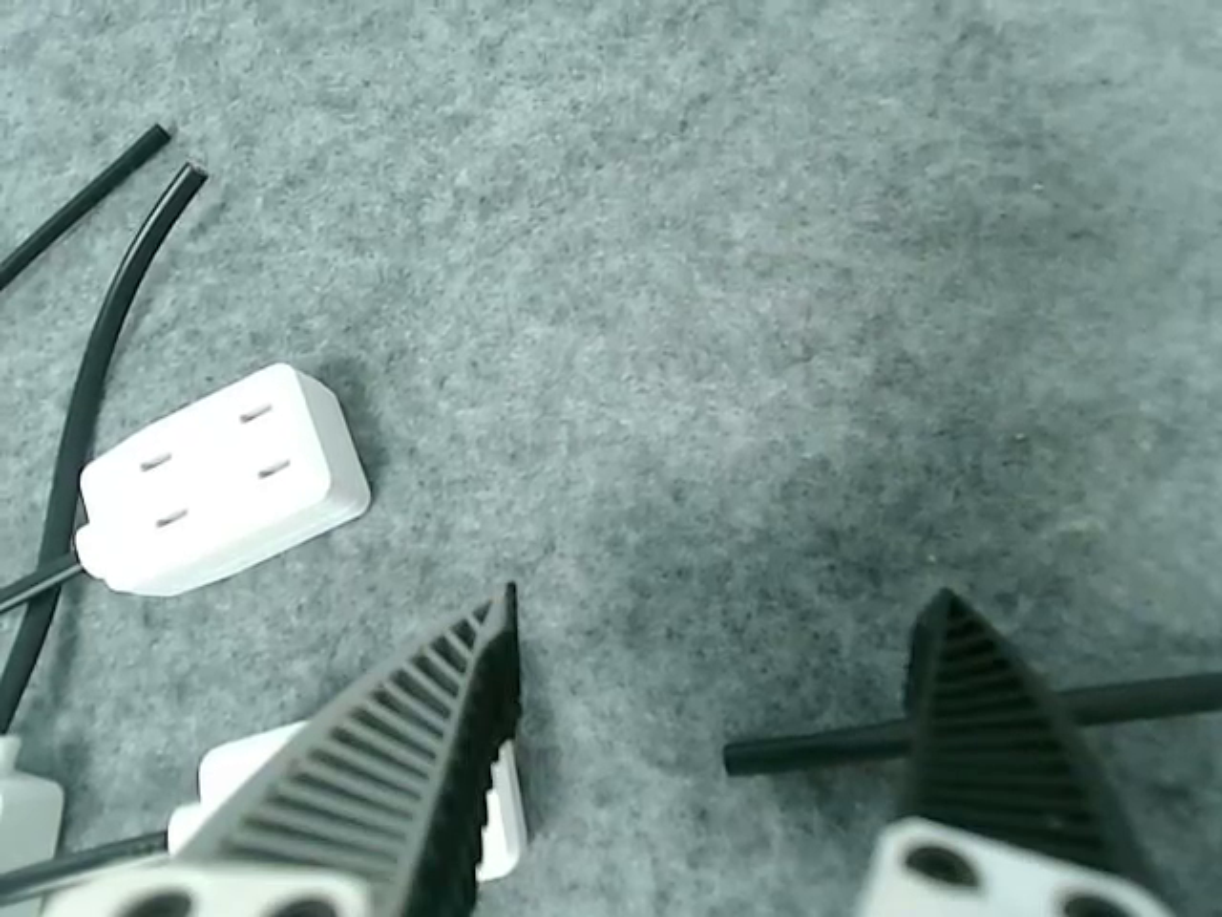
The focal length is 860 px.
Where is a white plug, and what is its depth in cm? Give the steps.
Location: (249, 472)
Edges: (78, 553), (344, 426)
Size in pixels = sqrt((344 - 78)^2 + (553 - 426)^2) = 295 px
Real size ≈ 5.7 cm
Depth = focal length * real size / size in pixels = 860 * 5.7 / 295 = 16.6 cm
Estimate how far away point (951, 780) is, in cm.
8.5
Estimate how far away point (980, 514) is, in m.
0.15
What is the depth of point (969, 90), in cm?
16.8
